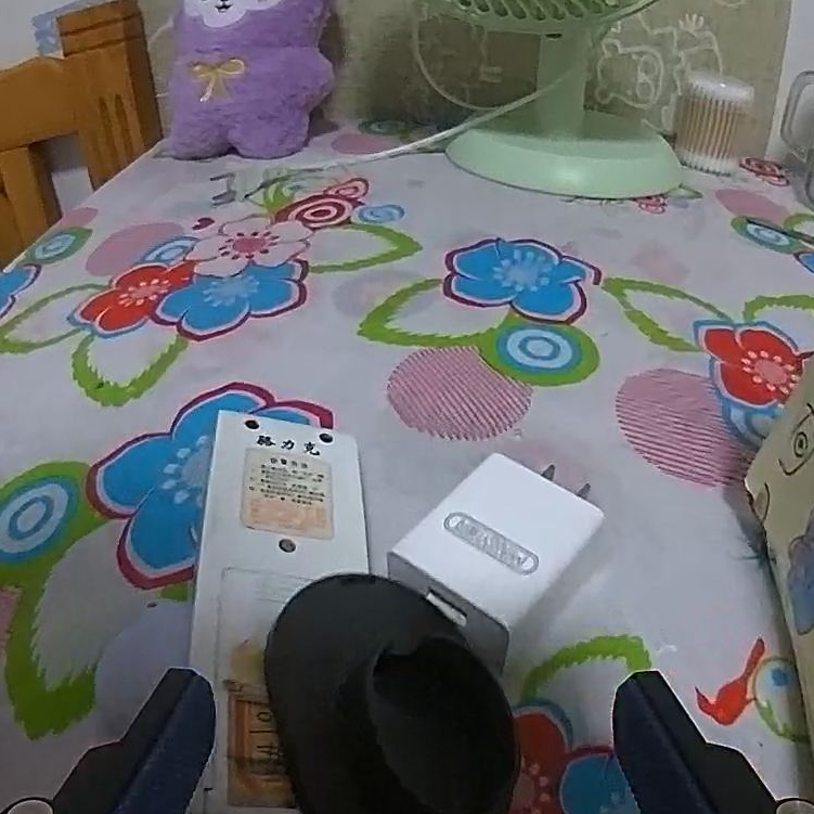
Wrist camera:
From the camera's view, can you rule out the white charger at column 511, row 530 being to the left of the purple plush toy?
A) yes
B) no
A
A person facing the same way as the camera: which side of the purple plush toy is the white charger on for them, right or left?
A) right
B) left
A
If an ultrasonic sensor beside the lens pinged both, which echo would return first: the white charger or the purple plush toy?
A) the white charger
B) the purple plush toy
A
